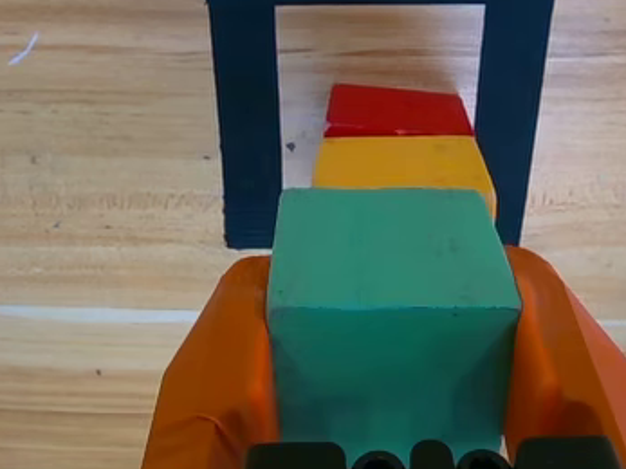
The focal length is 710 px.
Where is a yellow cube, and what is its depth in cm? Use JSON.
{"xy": [350, 161], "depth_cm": 16.9}
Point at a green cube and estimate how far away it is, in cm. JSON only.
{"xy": [395, 303], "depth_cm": 11.5}
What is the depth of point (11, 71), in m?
0.22
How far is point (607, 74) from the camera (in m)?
0.22
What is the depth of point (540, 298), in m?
0.12
